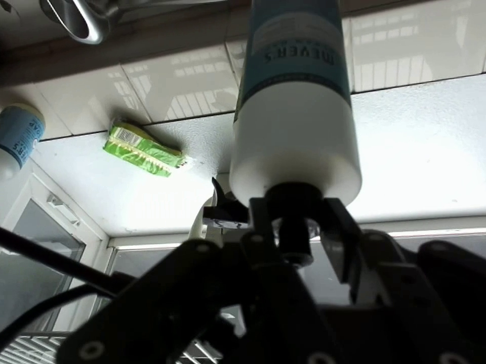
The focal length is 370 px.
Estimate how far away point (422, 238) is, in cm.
72.1
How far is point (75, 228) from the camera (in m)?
0.798
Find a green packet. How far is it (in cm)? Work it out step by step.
Location: (144, 148)
Edges: (108, 133), (179, 167)
Apparent size = √((179 - 108)² + (167 - 133)²) = 79 px
Real size ≈ 12.7 cm
Depth = focal length × real size / apparent size = 370 × 12.7 / 79 = 59.5 cm
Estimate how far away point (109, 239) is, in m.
0.892
